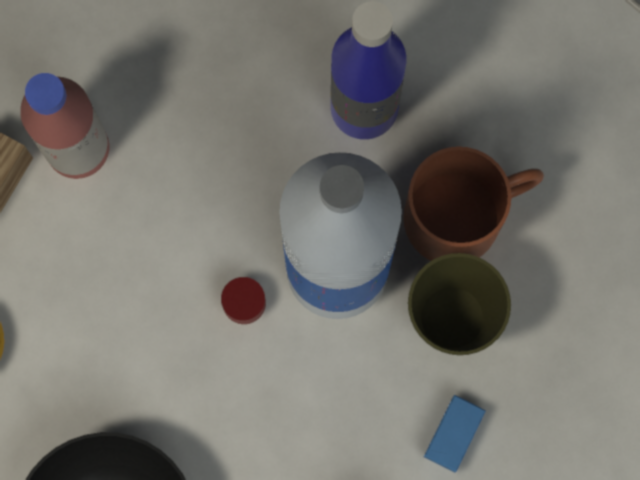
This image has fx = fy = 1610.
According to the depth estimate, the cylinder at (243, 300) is 1.4 meters from the camera.
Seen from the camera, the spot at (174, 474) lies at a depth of 1.3 meters.
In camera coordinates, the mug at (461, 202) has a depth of 1.4 meters.
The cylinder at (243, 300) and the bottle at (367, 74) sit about 0.2 meters from each other.
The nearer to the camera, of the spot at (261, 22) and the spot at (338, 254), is the spot at (338, 254).
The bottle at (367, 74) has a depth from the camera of 1.3 meters.
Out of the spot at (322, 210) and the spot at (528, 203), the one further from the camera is the spot at (528, 203).
